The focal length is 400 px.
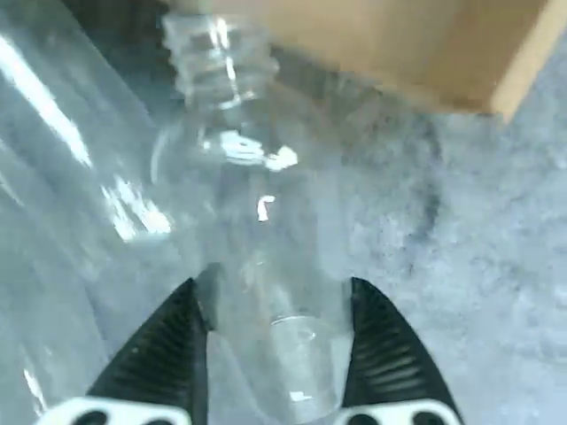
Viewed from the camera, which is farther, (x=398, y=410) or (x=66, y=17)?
(x=66, y=17)

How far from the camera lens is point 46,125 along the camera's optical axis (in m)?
0.122

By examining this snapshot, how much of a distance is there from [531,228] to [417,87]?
0.063 m

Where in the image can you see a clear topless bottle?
(258, 204)

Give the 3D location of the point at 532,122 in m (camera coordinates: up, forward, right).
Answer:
(0.028, 0.126, 0.075)

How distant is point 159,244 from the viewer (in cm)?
13.3

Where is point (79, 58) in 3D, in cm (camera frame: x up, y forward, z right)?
(4.5, 11.6, -6.2)

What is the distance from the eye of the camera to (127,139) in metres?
0.123

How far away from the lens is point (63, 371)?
6.24 inches

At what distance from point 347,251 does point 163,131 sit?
0.232 feet

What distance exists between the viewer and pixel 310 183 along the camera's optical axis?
12.4cm

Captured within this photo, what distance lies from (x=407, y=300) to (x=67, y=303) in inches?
4.85

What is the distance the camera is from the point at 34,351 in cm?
15.7

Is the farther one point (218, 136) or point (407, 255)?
point (407, 255)

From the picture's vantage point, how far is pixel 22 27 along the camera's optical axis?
0.117 m

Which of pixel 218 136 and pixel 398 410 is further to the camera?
pixel 218 136

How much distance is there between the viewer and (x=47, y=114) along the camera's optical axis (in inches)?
4.77

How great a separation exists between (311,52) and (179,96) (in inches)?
1.62
